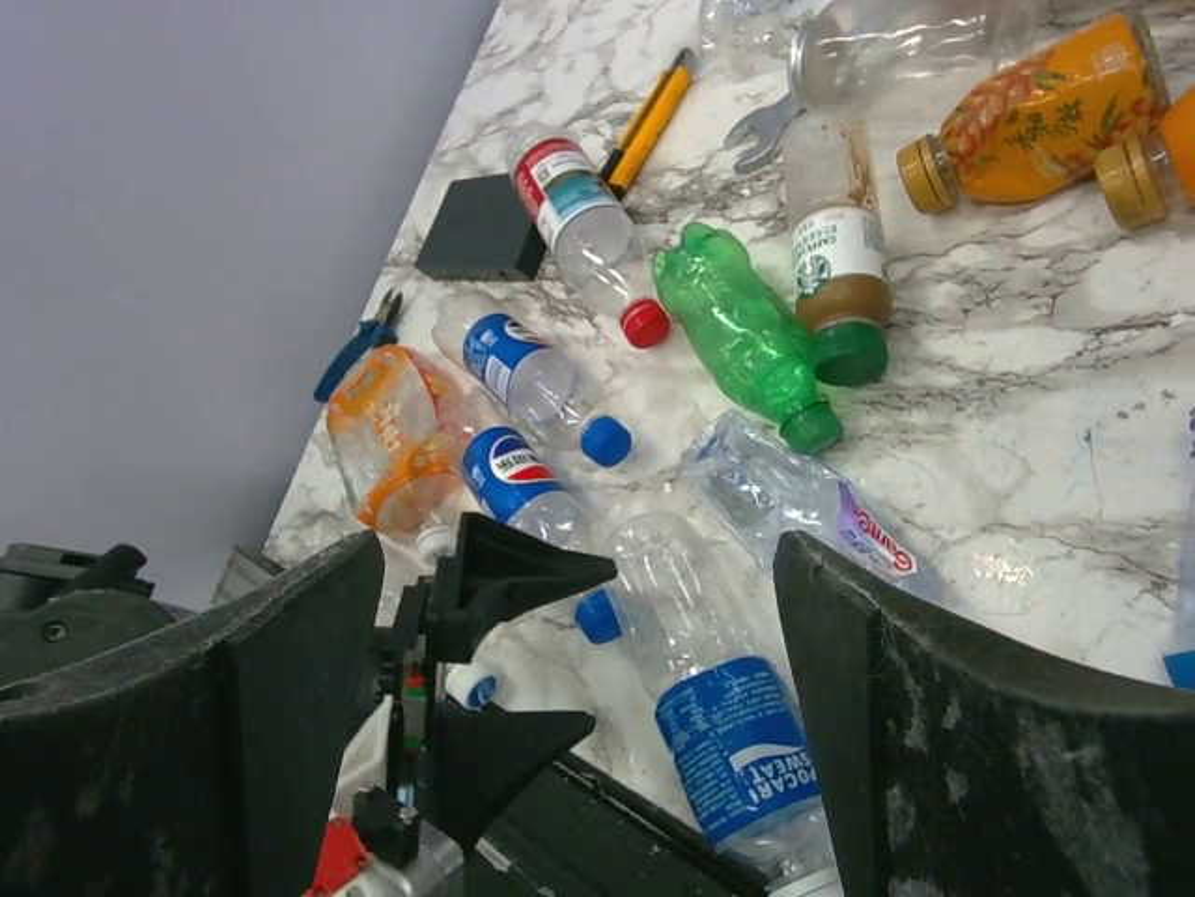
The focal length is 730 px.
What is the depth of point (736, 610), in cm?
41.9
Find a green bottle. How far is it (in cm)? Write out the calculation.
Pixel: (749, 341)
Opposite edges: (679, 246), (828, 448)
Apparent size = √((828 − 679)² + (448 − 246)²) = 251 px
Real size ≈ 15.1 cm
Distance = focal length × real size ÷ apparent size = 730 × 15.1 ÷ 251 = 43.9 cm
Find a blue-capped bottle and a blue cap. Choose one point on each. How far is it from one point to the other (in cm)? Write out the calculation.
Blue-capped bottle: at (729, 720), depth ≈ 33.7 cm
Blue cap: at (607, 440), depth ≈ 47.1 cm
Offset across the image ≈ 14.3 cm
Depth offset = 47.1 − 33.7 = 13.4 cm
Straight-line distance = √(offset across the image² + depth offset²) = √(14.3² + 13.4²) = 19.6 cm
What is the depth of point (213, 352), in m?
0.757
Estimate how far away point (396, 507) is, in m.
0.587
